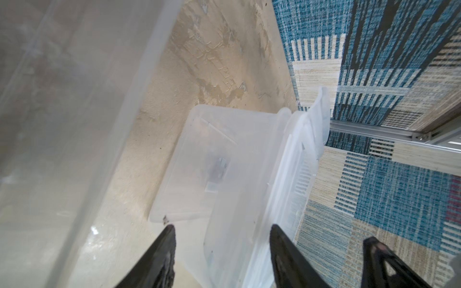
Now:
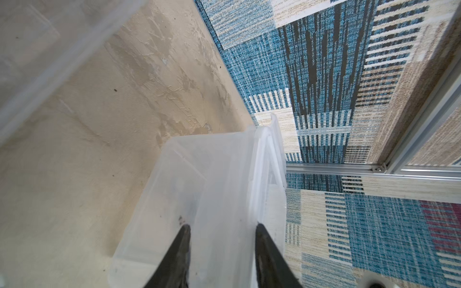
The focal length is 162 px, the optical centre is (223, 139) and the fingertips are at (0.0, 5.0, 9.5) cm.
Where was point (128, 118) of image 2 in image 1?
[170, 89]
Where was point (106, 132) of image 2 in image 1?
[151, 108]
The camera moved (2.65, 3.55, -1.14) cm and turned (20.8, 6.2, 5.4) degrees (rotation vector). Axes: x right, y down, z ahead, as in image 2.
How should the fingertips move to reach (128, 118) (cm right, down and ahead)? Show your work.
Match in image 1: (170, 89)
Lens distortion: small
Corrected for the turn = (170, 89) rotated by (-20.8, -6.2, -5.4) degrees = (150, 155)
Shift in y = 155 − 118 = 37 px
Pixels from centre = 155 − 139 = 16 px
Depth = (focal length × move down − pixels from centre × move ahead) ÷ shift = (162 × 3.55 − 16 × (-1.14)) ÷ 37 = (575.1 − (-18.24)) ÷ 37 = 593.34 ÷ 37 = 16.0 cm
Right of the camera = (x − centre x) × depth ÷ focal length = (128 − 223) × 16.0 ÷ 162 = -9.4 cm
Down from the camera = (y − centre y) × depth ÷ focal length = (118 − 139) × 16.0 ÷ 162 = -2.1 cm
Offset = (right, down, depth) − fingertips = (-9.4, -2.1, 16.0) − (0.0, 5.0, 9.5) = (-9.4, -7.1, 6.5) cm
Between the fingers? no
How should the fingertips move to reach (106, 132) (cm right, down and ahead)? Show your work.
Match in image 1: (151, 108)
Lens distortion: small
Corrected for the turn = (151, 108) rotated by (-20.8, -6.2, -5.4) degrees = (128, 176)
Shift in y = 176 − 132 = 44 px
Pixels from centre = 176 − 139 = 37 px
Depth = (focal length × move down − pixels from centre × move ahead) ÷ shift = (162 × 3.55 − 37 × (-1.14)) ÷ 44 = (575.1 − (-42.18)) ÷ 44 = 617.28 ÷ 44 = 14.0 cm
Right of the camera = (x − centre x) × depth ÷ focal length = (106 − 223) × 14.0 ÷ 162 = -10.1 cm
Down from the camera = (y − centre y) × depth ÷ focal length = (132 − 139) × 14.0 ÷ 162 = -0.6 cm
Offset = (right, down, depth) − fingertips = (-10.1, -0.6, 14.0) − (0.0, 5.0, 9.5) = (-10.1, -5.6, 4.5) cm
Between the fingers? no
